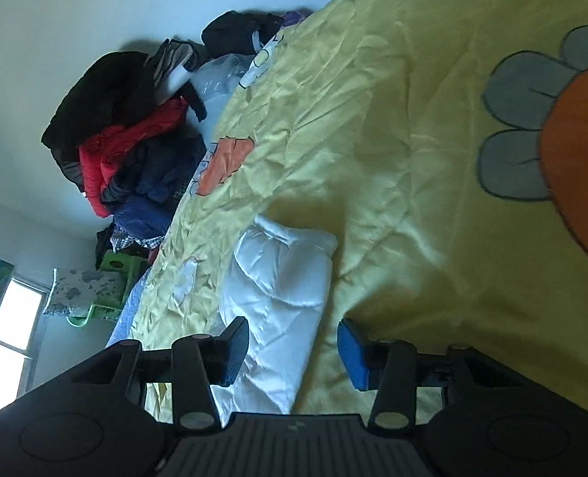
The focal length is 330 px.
Q: Estimate the camera's range to the surface at column 80, row 247. I need it in inches. Just the number.
A: 91.2
Q: What's the distance from my viewpoint to the surface at column 145, row 214 in inches? Just the number.
A: 47.8
Q: How far off is the surface at column 125, row 147 from whoever took this picture in inches? Just the number.
A: 45.2
Q: Is the surface at column 337, row 380 farther from the camera than the surface at column 217, row 247, or is it the other way around?
A: surface at column 217, row 247
Q: What's the straight distance from the surface at column 125, row 147 over to the surface at column 337, row 380 in inches? Just the number.
A: 51.1
Q: Need depth of the surface at column 52, row 41 from the camera. I need it in inches. Just the number.
A: 48.2
